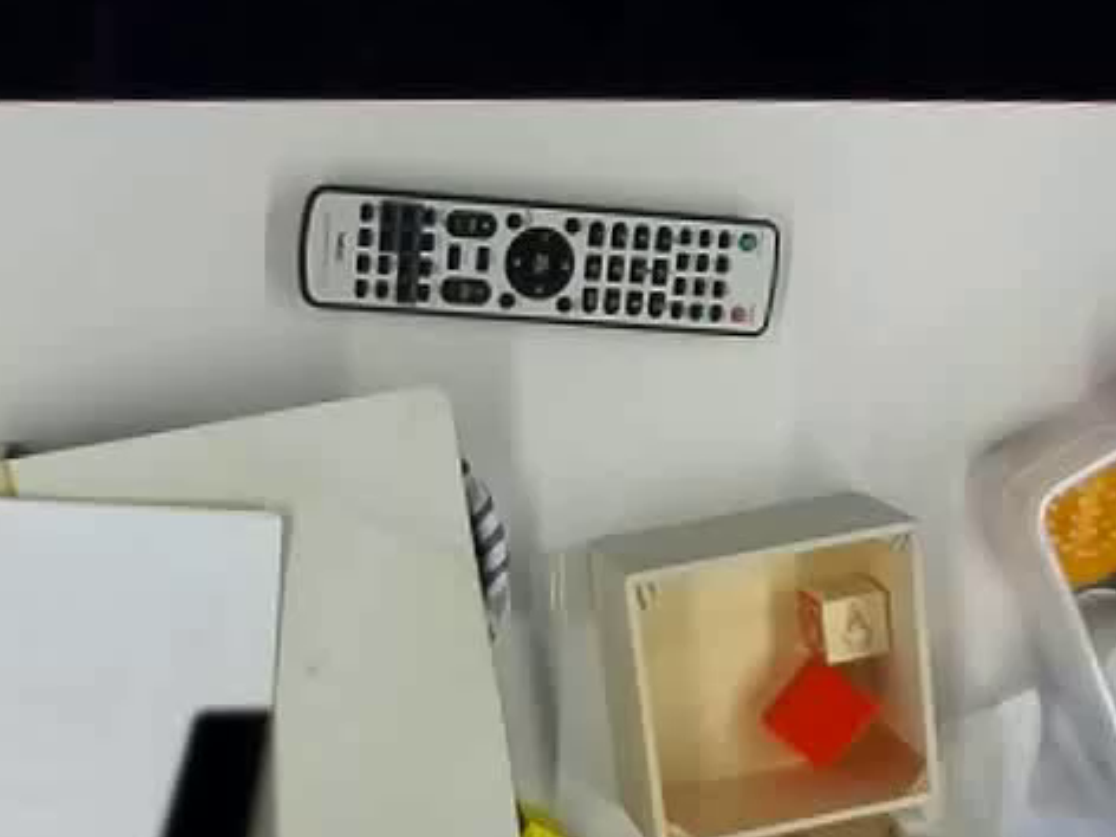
the remote located at [455, 256] real width: 5 cm
the remote located at [455, 256] size along longest axis: 20 cm
the remote located at [455, 256] distance from the red block located at [823, 710]: 27 cm
